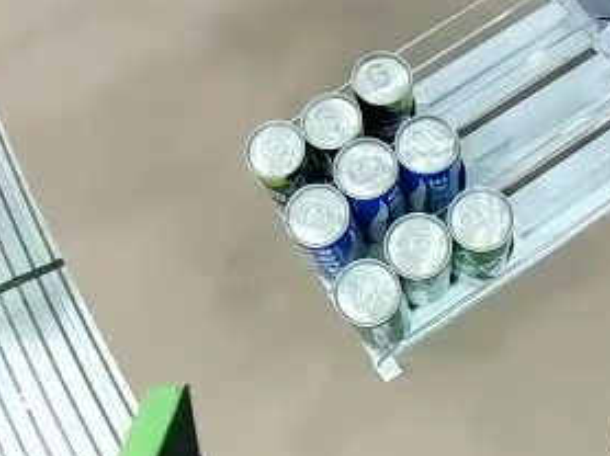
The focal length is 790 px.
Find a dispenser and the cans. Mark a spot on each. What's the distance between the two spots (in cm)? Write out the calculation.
Dispenser: at (560, 97), depth ≈ 77.4 cm
Cans: at (367, 207), depth ≈ 63.2 cm
Gap in the image plane ≈ 21.5 cm
Depth gap = 77.4 − 63.2 = 14.2 cm
Distance = √(gap in the image plane² + depth gap²) = √(21.5² + 14.2²) = 25.8 cm
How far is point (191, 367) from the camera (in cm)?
72.6
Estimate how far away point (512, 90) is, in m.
0.781
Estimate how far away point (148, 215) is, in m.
0.780
